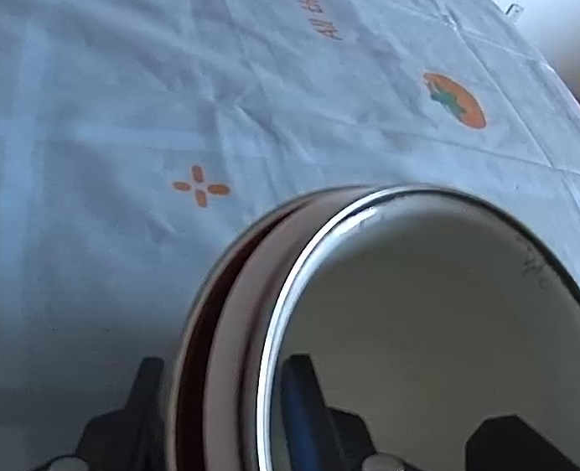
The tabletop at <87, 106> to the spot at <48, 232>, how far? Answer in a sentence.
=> The segment joining the tabletop at <87, 106> and the spot at <48, 232> has a length of 6.4cm.
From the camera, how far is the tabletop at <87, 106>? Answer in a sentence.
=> Along the camera's viewing axis, the tabletop at <87, 106> is 18.9cm out.
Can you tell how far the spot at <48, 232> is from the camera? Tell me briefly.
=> The depth at the spot at <48, 232> is 15.0cm.
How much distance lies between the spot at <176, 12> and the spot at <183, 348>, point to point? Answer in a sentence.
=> The actual distance between the spot at <176, 12> and the spot at <183, 348> is close to 22.8cm.
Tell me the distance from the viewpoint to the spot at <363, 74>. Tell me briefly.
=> From the lens, the spot at <363, 74> is about 29.4cm away.
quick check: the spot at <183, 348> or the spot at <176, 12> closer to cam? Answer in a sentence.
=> Comparing the spot at <183, 348> with the spot at <176, 12>, the nearer to the camera is the spot at <183, 348>.
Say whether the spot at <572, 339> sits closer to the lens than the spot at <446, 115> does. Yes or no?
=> yes
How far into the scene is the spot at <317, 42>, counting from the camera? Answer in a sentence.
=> The image puts the spot at <317, 42> at a depth of 29.3cm.
